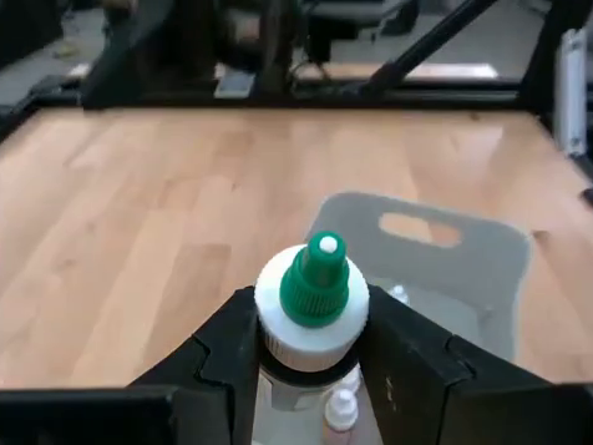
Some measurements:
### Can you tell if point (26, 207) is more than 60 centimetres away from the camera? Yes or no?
No

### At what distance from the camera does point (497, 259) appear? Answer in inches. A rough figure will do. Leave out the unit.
11

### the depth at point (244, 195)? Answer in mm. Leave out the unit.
433

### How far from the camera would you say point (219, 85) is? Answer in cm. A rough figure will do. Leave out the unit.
60

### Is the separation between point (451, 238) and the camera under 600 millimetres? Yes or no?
Yes

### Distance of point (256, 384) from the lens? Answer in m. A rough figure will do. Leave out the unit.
0.09

